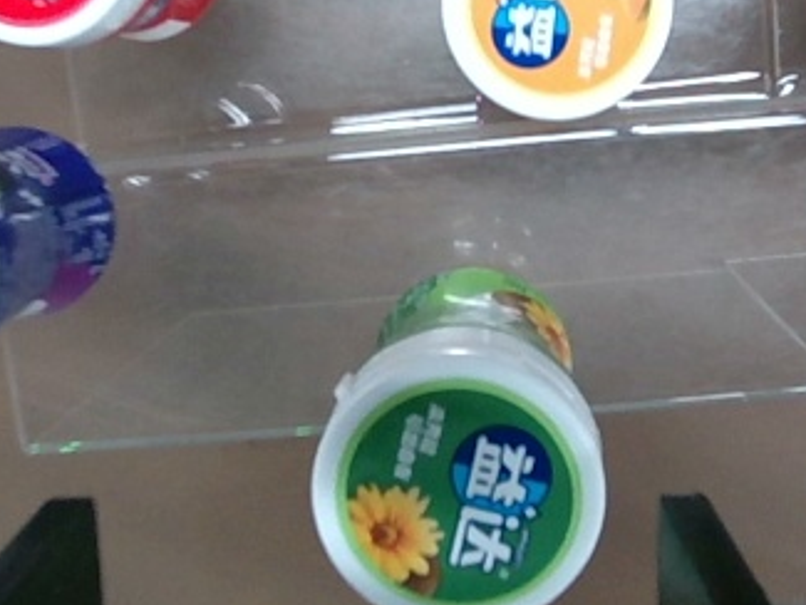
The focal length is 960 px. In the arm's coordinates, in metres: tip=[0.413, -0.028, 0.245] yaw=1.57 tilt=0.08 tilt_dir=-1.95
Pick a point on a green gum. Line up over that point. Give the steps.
Green gum: at (460, 484)
Spot straight below the gripper: (402, 458)
Error right in the picture ~ 0.010 m
Error up in the picture ~ -0.005 m
Picture right, in the arm's axes = (cos(yaw), sin(yaw)) = (cos(1.57), sin(1.57)) = (0.001, 1.000)
Picture up, in the arm's axes = (-sin(yaw), cos(yaw)) = (-1.000, 0.001)
Move = error right * picture right + error up * picture up = 0.010 * (0.001, 1.000) + (-0.005) * (-1.000, 0.001) = (0.005, 0.010) m
New position = tip + move = (0.413, -0.028) + (0.005, 0.010) = (0.418, -0.018) m
Length of the move = sqrt(0.005**2 + 0.010**2) = 0.011 m
Already lined up (within 0.02 m)? 0.011 < 0.02, so yes
